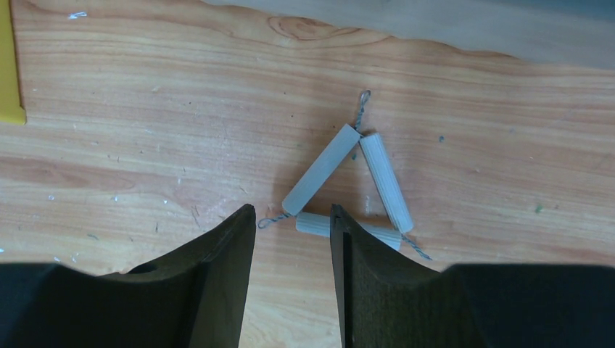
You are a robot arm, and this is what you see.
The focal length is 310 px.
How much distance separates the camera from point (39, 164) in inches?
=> 7.0 in
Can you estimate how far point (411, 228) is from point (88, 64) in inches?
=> 7.5 in
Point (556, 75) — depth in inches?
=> 6.0 in
